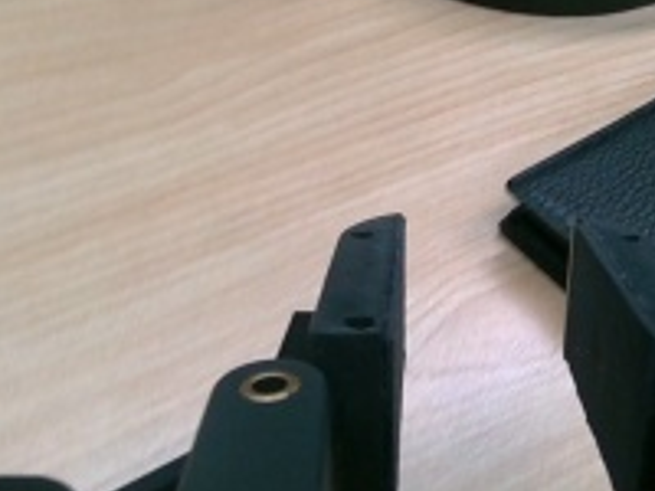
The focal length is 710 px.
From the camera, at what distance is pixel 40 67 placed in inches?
9.37

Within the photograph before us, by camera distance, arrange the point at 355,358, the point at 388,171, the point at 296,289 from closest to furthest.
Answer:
the point at 355,358, the point at 296,289, the point at 388,171

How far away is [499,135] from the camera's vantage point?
0.688 ft

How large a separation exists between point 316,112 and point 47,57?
0.301ft

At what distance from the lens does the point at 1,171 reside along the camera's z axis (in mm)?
207

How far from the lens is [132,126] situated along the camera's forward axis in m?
0.22

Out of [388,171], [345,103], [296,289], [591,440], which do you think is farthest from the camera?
[345,103]

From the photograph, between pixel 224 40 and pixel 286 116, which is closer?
pixel 286 116

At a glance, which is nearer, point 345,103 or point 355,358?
point 355,358

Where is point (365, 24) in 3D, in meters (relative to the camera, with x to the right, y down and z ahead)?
(0.014, -0.078, 0.250)

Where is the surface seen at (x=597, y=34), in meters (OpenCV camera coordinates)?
(0.097, -0.076, 0.243)

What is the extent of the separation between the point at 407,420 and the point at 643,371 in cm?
8.4

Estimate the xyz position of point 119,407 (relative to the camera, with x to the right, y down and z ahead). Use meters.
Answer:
(-0.043, 0.034, 0.158)

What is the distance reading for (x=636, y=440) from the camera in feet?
0.24

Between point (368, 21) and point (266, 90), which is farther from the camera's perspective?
point (368, 21)

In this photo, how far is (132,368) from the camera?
163 millimetres

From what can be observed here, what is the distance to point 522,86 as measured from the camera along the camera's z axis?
22.5 centimetres

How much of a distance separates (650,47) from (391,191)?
0.387 ft

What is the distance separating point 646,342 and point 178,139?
0.17 m

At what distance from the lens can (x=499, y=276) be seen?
0.574 ft

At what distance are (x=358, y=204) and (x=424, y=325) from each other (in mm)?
42

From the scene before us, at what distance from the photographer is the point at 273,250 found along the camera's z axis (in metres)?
0.18

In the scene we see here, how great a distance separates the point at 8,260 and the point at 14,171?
0.107ft
